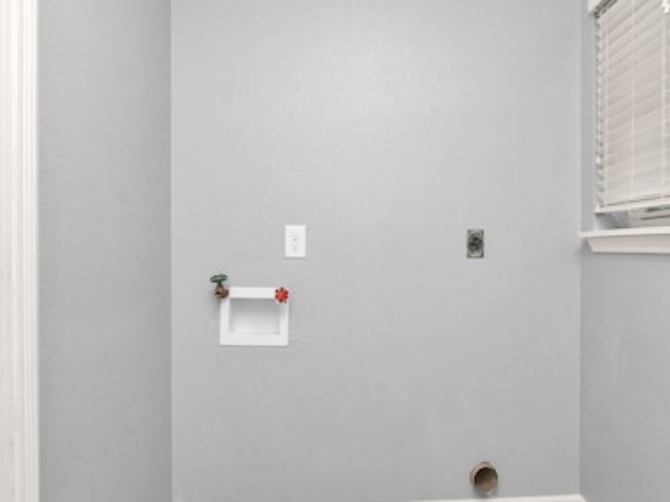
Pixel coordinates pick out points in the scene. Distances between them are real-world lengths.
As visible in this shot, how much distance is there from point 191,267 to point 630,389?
1.66m

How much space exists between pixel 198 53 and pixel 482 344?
1.60 meters

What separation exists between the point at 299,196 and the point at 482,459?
129 cm

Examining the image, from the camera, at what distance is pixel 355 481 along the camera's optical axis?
221cm

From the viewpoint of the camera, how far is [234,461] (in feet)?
7.33

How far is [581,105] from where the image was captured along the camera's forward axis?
213 centimetres

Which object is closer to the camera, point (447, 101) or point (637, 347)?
point (637, 347)

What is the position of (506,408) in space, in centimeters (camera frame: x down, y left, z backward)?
(64, -70, -217)

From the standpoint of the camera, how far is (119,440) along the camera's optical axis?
178cm

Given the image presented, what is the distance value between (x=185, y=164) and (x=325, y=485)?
4.48 ft

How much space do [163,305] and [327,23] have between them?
1251 millimetres

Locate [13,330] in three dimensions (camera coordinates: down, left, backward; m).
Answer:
(0.17, 0.68, -1.30)

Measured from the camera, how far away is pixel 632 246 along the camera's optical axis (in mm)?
1678

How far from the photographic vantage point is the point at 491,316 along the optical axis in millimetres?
2174

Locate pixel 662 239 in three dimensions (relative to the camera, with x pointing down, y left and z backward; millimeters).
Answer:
(-33, -951, -1494)

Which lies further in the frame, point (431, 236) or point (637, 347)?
point (431, 236)

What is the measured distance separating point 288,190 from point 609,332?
4.34 ft

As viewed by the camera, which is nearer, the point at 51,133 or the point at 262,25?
the point at 51,133

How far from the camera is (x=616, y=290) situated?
1830mm

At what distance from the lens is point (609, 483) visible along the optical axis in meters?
1.89

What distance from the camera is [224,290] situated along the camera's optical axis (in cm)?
219
